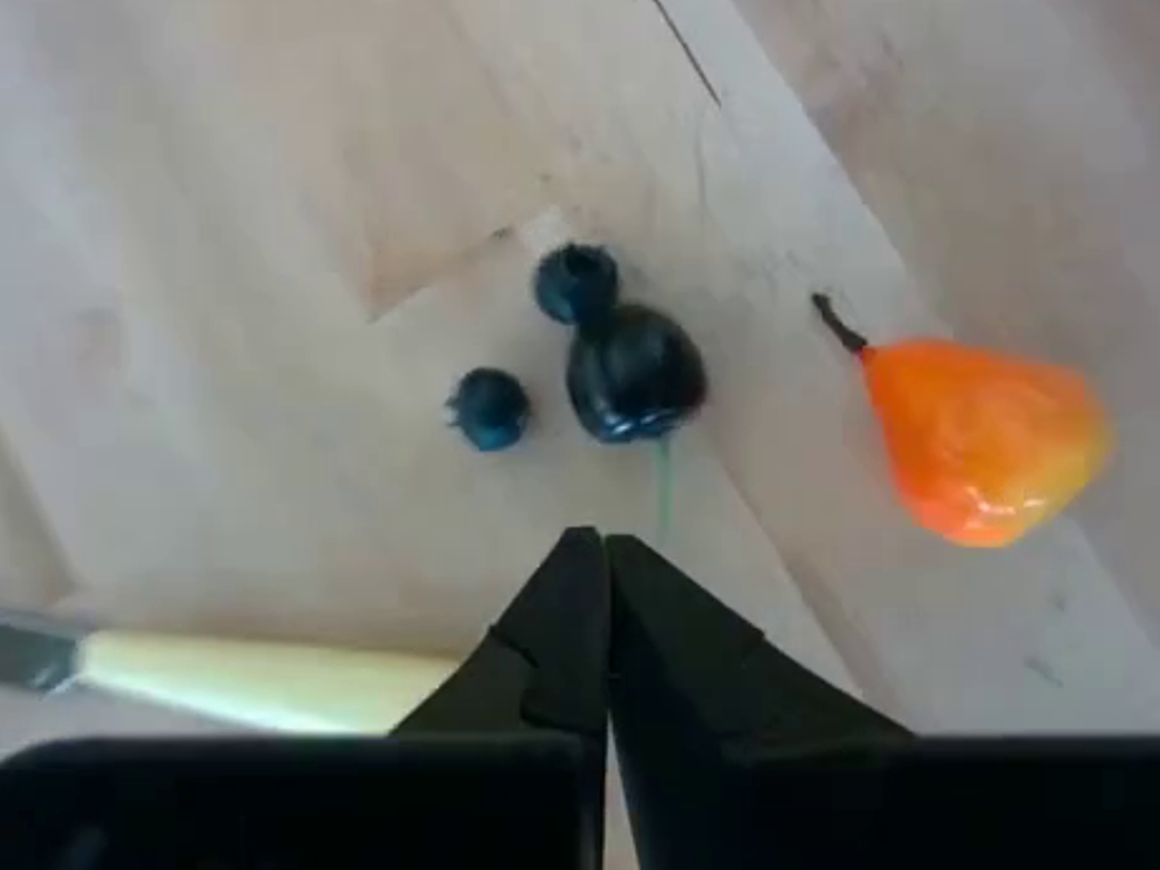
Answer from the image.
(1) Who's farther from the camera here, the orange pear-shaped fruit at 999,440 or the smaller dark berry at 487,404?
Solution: smaller dark berry
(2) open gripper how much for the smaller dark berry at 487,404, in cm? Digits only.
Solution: 1.5
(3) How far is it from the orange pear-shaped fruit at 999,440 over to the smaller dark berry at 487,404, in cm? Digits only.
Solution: 8.3
